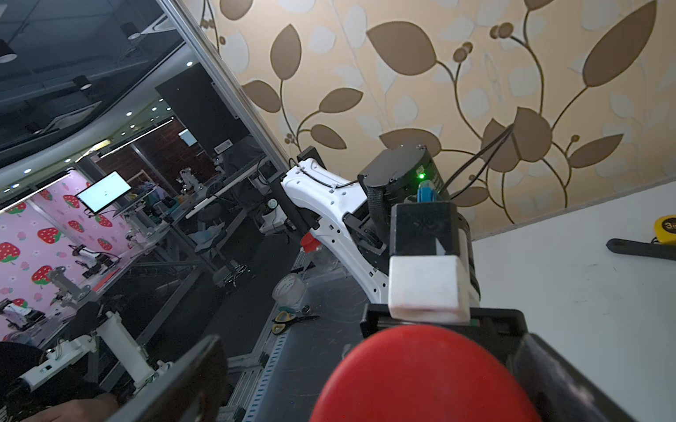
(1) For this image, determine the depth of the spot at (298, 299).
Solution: Maybe 40 inches.
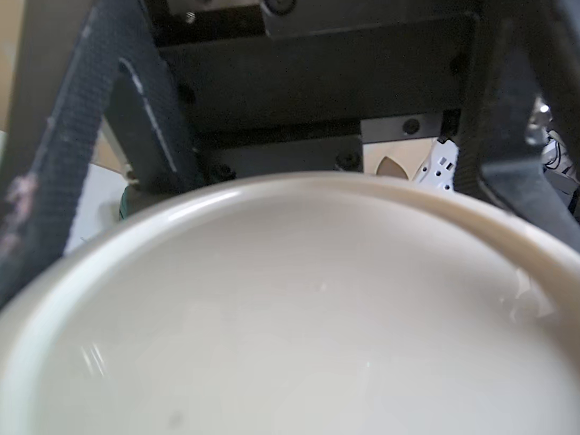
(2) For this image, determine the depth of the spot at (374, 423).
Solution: Maybe 2 inches.
